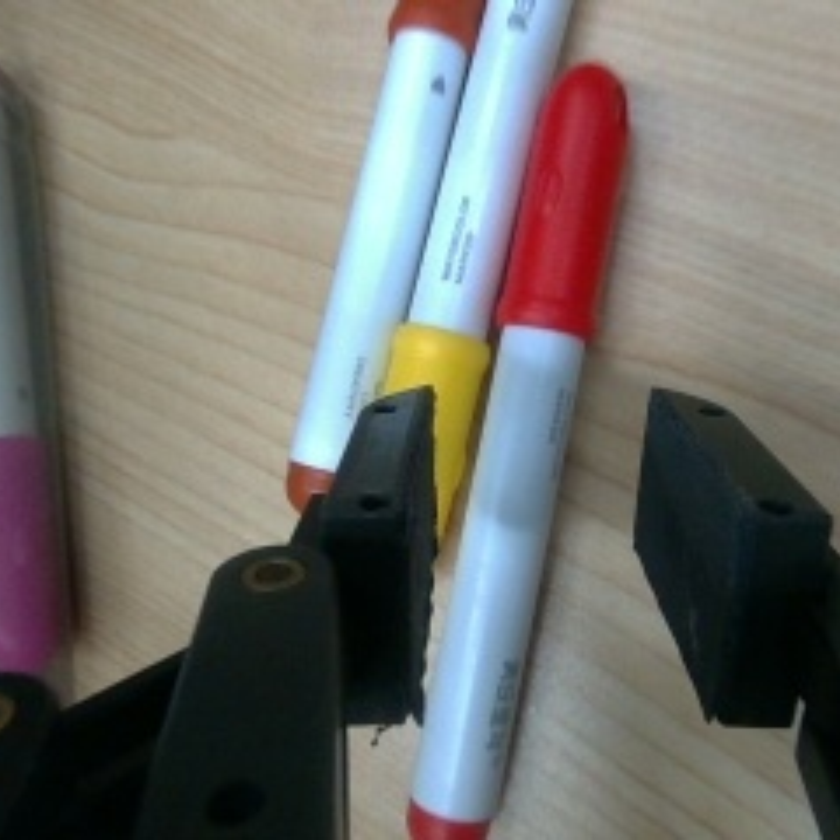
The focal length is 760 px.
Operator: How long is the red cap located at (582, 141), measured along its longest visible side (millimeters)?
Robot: 46 mm
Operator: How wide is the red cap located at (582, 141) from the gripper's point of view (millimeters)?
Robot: 15 mm
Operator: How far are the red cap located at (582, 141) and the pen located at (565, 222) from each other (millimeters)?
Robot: 14 mm
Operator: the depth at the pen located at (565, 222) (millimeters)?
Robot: 127 mm
